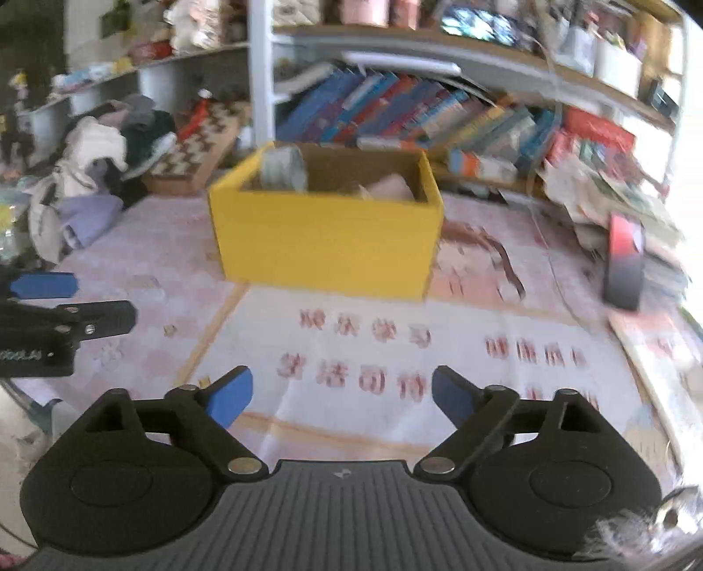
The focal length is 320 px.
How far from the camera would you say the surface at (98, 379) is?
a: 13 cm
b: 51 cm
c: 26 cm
c
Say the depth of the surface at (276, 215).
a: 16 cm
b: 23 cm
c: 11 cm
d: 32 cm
d
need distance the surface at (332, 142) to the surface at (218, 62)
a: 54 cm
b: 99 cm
a
